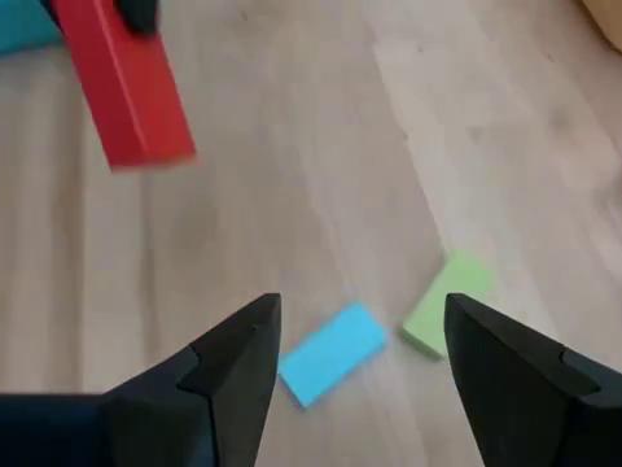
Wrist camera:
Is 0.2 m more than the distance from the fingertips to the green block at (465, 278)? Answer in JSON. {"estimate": true}
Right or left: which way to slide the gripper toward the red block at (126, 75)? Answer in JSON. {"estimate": "left"}
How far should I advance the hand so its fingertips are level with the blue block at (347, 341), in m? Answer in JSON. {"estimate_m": 0.104}
